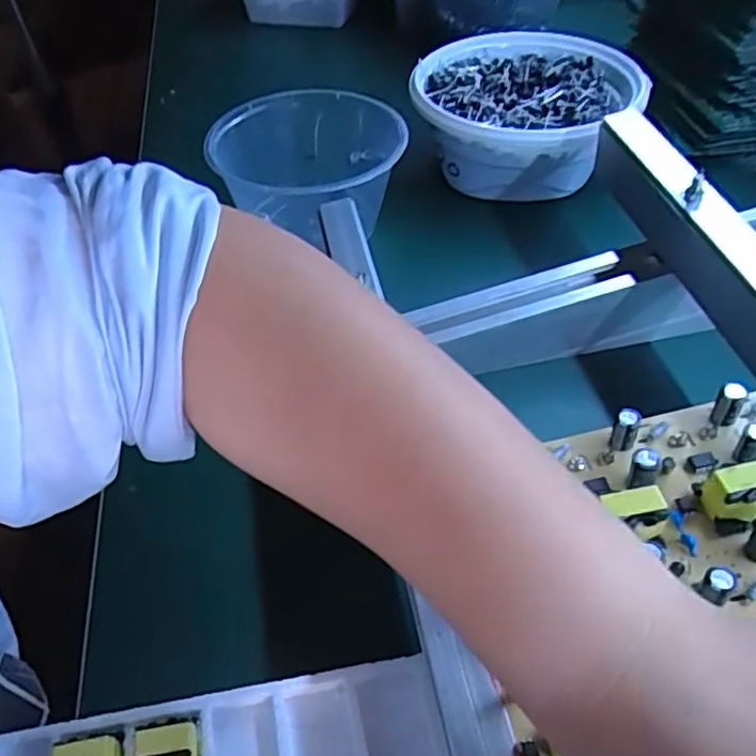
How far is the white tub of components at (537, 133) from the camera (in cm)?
54.1
